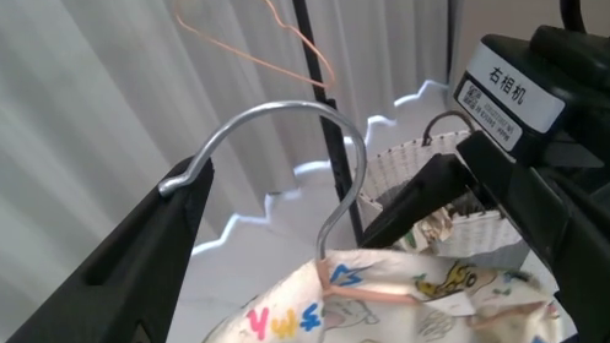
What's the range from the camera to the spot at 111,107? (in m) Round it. It's 1.1 m away.
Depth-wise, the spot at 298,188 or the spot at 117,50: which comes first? It looks like the spot at 117,50 is nearer.
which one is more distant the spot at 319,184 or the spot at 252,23 The spot at 319,184 sits farther back.
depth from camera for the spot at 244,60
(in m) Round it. It's about 1.3 m away.
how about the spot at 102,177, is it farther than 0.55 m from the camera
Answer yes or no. Yes.
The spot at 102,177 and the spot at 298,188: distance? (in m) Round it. The distance is about 0.7 m.
